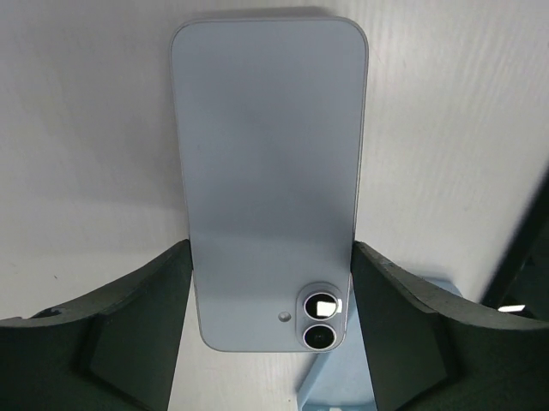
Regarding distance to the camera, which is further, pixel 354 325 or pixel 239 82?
pixel 354 325

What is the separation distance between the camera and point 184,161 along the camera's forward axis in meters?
0.131

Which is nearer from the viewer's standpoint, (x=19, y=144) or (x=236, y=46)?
(x=236, y=46)

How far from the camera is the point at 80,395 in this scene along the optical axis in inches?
2.61

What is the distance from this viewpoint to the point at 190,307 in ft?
0.667

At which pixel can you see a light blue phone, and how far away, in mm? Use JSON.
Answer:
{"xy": [269, 172], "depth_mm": 132}

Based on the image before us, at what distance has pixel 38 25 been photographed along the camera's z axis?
0.115m

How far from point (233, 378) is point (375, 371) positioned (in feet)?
0.552

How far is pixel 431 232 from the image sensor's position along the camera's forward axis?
0.192 meters

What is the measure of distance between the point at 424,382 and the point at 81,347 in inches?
2.91

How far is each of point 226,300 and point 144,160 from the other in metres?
0.072

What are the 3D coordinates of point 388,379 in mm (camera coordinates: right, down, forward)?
(34, 52, 102)

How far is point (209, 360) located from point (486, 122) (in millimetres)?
223

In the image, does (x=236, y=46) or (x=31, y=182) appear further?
(x=31, y=182)

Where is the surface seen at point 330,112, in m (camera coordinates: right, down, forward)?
(0.020, -0.036, 0.124)

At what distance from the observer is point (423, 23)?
13.0 centimetres

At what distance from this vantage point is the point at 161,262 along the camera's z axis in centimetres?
11.6

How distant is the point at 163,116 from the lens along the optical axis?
0.137m
